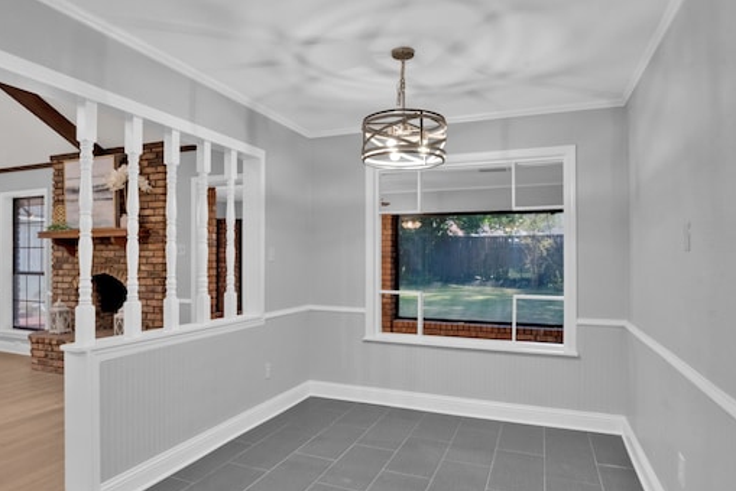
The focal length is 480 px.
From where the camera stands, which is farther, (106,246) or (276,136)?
(106,246)

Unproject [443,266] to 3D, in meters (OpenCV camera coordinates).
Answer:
(0.75, 0.22, 4.86)

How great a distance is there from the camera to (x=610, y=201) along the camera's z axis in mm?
3828

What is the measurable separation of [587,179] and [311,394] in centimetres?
311

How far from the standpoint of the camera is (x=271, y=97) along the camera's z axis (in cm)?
367

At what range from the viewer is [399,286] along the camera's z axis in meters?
4.99

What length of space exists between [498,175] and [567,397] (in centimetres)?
202

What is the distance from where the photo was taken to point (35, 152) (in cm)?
602

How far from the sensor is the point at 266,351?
3.96m

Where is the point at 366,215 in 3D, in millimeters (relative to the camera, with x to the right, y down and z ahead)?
(-21, -274, 4505)

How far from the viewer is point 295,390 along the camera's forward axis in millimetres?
4373

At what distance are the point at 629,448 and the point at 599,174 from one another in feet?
6.65

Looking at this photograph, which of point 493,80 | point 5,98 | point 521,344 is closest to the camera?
point 493,80

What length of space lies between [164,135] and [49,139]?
376 centimetres

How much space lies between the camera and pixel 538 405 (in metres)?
3.96

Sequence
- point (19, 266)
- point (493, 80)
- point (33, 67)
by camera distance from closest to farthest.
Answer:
point (33, 67) → point (493, 80) → point (19, 266)

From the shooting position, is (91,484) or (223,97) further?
(223,97)

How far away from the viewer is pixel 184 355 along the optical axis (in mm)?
3049

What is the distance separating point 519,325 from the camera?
15.2ft

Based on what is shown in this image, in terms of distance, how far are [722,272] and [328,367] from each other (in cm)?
348

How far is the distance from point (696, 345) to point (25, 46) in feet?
10.4

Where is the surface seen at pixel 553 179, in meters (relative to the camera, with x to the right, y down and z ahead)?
(1.57, -0.56, 4.19)

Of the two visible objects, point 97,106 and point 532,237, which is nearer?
point 97,106
